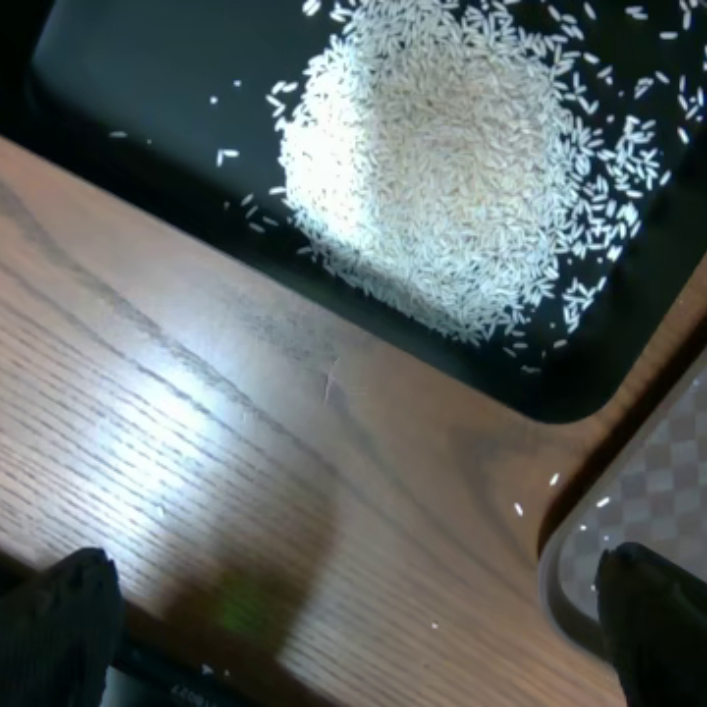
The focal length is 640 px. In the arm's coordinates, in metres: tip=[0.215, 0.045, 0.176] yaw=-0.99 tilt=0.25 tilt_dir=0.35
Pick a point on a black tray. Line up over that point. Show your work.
Black tray: at (71, 71)
Going straight down, the gripper lands at: (326, 339)
Error right in the picture ≈ -0.101 m
Error up in the picture ≈ 0.107 m
Picture right, in the arm's axes = (cos(yaw), sin(yaw)) = (cos(-0.99), sin(-0.99)) = (0.549, -0.836)
Picture up, in the arm's axes = (-sin(yaw), cos(yaw)) = (0.836, 0.549)
Move = error right × picture right + error up × picture up = -0.101 × (0.549, -0.836) + 0.107 × (0.836, 0.549) = (0.034, 0.143) m
New position = tip + move = (0.215, 0.045) + (0.034, 0.143) = (0.249, 0.188) m
Distance to move = √(0.034² + 0.143²) = 0.147 m
Lined up to begin with (within 0.02 m)? 0.147 ≥ 0.02, so no
